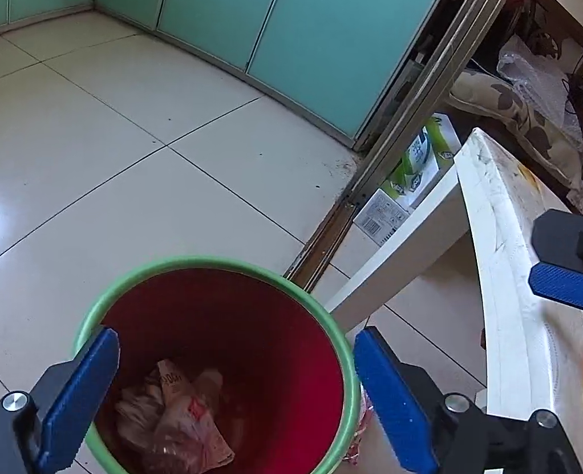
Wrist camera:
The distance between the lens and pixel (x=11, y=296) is 41.7 cm.
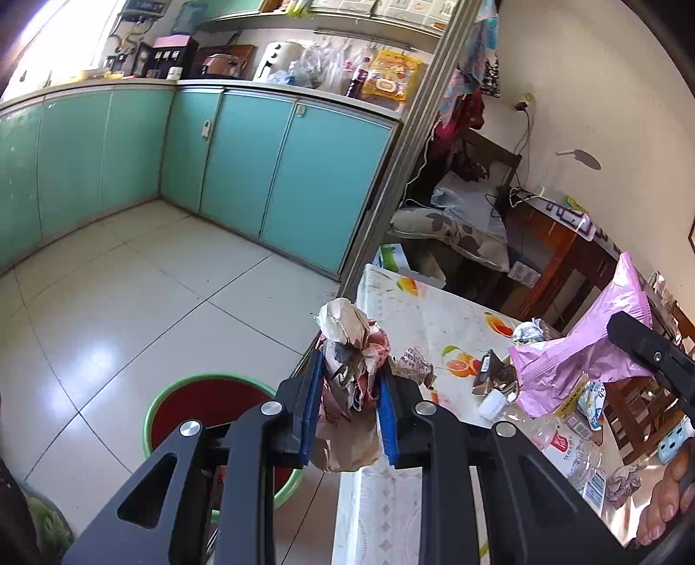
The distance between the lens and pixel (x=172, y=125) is 103.9 cm.
